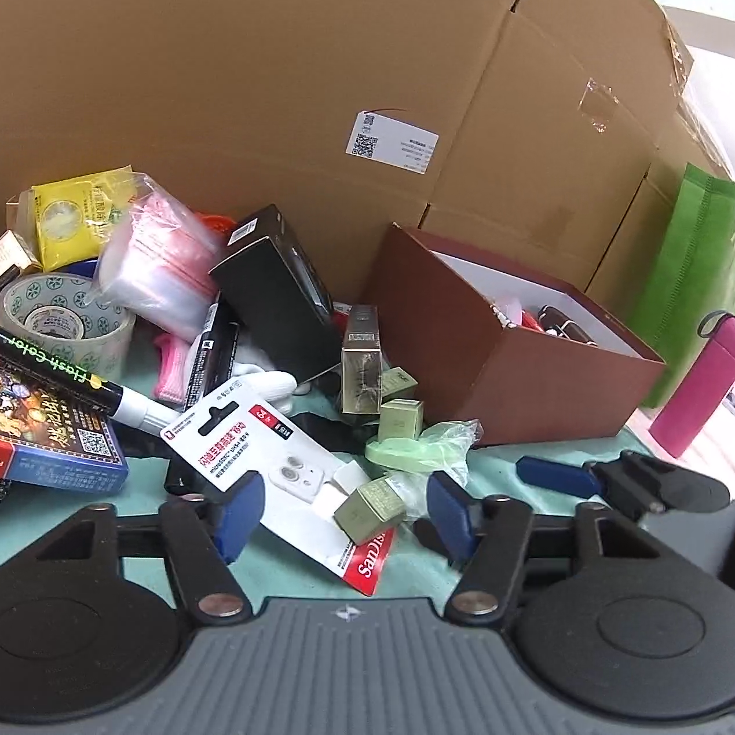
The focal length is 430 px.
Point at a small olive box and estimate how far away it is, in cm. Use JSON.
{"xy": [370, 507], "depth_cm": 19.6}
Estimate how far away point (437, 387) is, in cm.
30.5
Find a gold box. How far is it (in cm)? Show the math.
Location: (362, 365)
Edge pixels: (341, 360), (382, 360)
Apparent span = 382 - 341 = 41 px
Physical span ≈ 2.2 cm
Distance = focal length · physical span / apparent span = 430 · 2.2 / 41 = 23.1 cm
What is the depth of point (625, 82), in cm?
33.6
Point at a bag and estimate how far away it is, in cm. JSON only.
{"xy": [423, 446], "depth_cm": 24.2}
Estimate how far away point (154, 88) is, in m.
0.23
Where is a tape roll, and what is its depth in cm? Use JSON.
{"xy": [64, 324], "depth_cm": 20.1}
